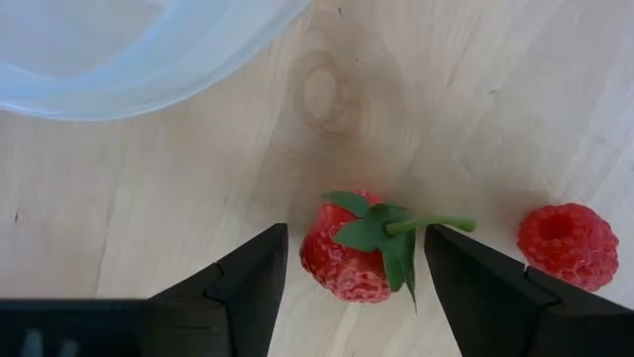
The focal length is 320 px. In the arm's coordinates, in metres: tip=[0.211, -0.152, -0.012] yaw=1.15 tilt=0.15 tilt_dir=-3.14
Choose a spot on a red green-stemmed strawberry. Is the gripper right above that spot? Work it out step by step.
Red green-stemmed strawberry: pixel (349, 251)
Going straight down, the gripper lands at: (349, 237)
Error right in the picture ≈ 0.000 m
Error up in the picture ≈ 0.002 m
Picture right, in the arm's axes = (cos(yaw), sin(yaw)) = (cos(1.15), sin(1.15)) = (0.408, 0.913)
Picture up, in the arm's axes = (-sin(yaw), cos(yaw)) = (-0.913, 0.408)
Move = error right * picture right + error up * picture up = 0.000 * (0.408, 0.913) + 0.002 * (-0.913, 0.408) = (-0.002, 0.001) m
Target = tip + move = (0.211, -0.152) + (-0.002, 0.001) = (0.209, -0.151) m
Length of the move = sqrt((-0.002)^2 + 0.001^2) = 0.002 m
Lined up (within 0.02 m)? 0.002 < 0.02, so yes
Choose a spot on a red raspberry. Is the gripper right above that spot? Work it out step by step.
Red raspberry: pixel (568, 246)
Going straight down, the gripper lands at: (349, 237)
Error right in the picture ≈ 0.060 m
Error up in the picture ≈ 0.005 m (measured parallel to the ground, though from here the point appears below the landing spot)
Picture right, in the arm's axes = (cos(yaw), sin(yaw)) = (cos(1.15), sin(1.15)) = (0.408, 0.913)
Picture up, in the arm's axes = (-sin(yaw), cos(yaw)) = (-0.913, 0.408)
Move = error right * picture right + error up * picture up = 0.060 * (0.408, 0.913) + 0.005 * (-0.913, 0.408) = (0.020, 0.057) m
Target = tip + move = (0.211, -0.152) + (0.020, 0.057) = (0.231, -0.095) m
Length of the move = sqrt(0.020^2 + 0.057^2) = 0.060 m
Lined up (within 0.02 m)? 0.060 >= 0.02, so no
